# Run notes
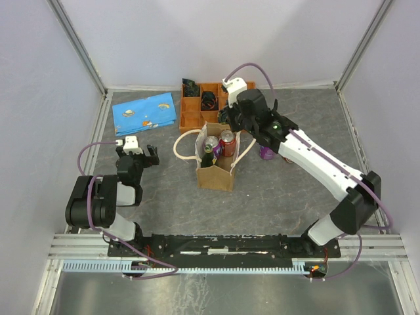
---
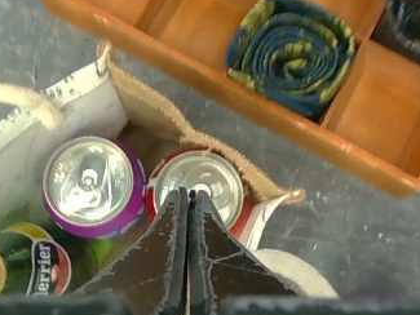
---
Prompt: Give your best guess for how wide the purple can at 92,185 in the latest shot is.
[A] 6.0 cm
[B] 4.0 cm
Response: A

